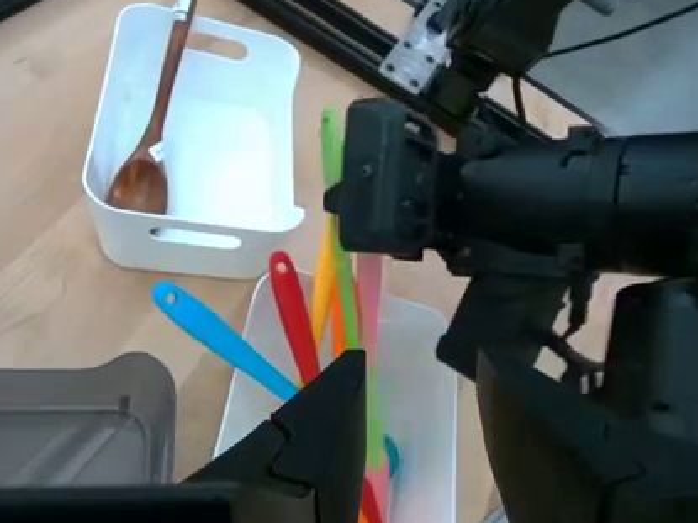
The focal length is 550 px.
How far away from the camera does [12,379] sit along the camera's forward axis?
0.972 ft

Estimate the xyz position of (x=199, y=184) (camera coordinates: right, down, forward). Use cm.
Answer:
(-12.1, -6.2, 44.5)

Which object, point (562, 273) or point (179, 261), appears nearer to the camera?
point (562, 273)

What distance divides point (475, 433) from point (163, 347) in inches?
9.54

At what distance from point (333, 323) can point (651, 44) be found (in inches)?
116.04

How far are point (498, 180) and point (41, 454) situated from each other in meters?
0.298

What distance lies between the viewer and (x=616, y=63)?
241.9 centimetres

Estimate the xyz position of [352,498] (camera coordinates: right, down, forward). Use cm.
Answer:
(0.1, 3.6, 8.3)

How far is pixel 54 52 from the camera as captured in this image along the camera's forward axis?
0.469 m

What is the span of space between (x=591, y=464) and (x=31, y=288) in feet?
1.273

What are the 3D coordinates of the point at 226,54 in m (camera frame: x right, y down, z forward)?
(-0.102, -0.172, 0.457)

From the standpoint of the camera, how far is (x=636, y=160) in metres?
0.194

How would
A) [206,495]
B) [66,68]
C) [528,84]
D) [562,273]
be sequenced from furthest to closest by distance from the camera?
[528,84], [66,68], [562,273], [206,495]

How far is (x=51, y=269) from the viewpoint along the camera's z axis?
377mm

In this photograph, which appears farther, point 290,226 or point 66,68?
point 66,68

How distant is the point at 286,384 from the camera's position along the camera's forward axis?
1.097 feet

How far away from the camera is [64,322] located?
0.363 metres

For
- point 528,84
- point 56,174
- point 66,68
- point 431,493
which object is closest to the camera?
point 431,493

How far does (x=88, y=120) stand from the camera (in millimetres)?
448

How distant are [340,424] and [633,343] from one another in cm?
14.0

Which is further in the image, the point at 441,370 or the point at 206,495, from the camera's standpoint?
the point at 441,370

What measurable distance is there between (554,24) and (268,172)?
10.77 inches

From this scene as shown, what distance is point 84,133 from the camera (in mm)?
440
